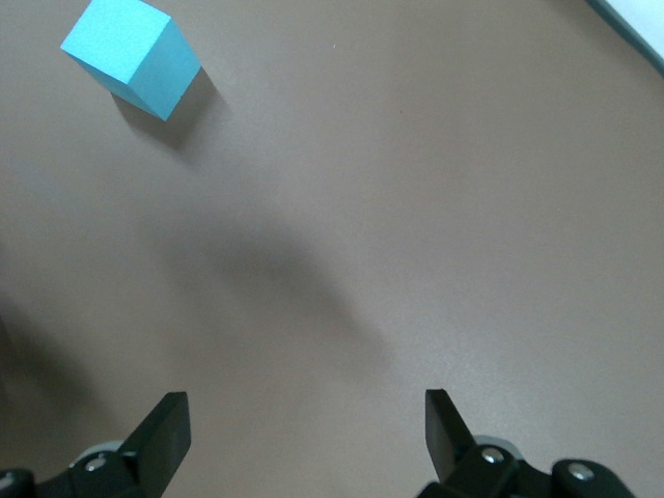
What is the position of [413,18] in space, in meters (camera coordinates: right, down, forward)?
(0.067, -0.198, 0.339)

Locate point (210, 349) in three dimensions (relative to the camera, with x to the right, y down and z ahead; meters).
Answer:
(-0.096, 0.076, 0.309)

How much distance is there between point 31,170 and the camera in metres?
0.336

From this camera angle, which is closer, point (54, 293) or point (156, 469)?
point (156, 469)

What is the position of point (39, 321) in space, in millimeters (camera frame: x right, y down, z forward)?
(-235, 56, 318)

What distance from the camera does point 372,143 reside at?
0.326m

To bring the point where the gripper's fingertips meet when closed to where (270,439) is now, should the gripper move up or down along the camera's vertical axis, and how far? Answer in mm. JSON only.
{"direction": "down", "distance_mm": 81}

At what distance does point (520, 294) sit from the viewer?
1.001 feet

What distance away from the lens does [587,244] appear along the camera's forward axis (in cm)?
30.8

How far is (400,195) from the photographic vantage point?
319 mm

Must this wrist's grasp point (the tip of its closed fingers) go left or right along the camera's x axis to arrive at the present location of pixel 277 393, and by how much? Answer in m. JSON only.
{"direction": "left", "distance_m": 0.032}

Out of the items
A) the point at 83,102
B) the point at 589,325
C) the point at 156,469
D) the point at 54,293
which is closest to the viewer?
the point at 156,469

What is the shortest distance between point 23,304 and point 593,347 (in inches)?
17.57

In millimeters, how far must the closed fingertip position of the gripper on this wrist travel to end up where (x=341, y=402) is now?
147

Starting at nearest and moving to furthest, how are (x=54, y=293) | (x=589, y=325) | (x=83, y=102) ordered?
1. (x=589, y=325)
2. (x=54, y=293)
3. (x=83, y=102)

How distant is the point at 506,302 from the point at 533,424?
0.297ft

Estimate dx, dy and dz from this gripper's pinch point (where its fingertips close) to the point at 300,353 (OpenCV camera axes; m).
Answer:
(-0.015, 0.019, 0.142)

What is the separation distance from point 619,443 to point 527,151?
0.227 m

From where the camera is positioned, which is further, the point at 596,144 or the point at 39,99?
the point at 39,99

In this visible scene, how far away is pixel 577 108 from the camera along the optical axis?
0.323 meters

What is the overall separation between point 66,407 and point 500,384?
0.332 meters

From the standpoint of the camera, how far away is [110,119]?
34.0 centimetres

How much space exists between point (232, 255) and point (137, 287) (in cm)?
8.1

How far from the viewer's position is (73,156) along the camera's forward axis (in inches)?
13.24

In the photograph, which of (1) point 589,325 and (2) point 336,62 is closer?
(1) point 589,325

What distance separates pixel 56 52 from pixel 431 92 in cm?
32.9

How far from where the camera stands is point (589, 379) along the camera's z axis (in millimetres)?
295
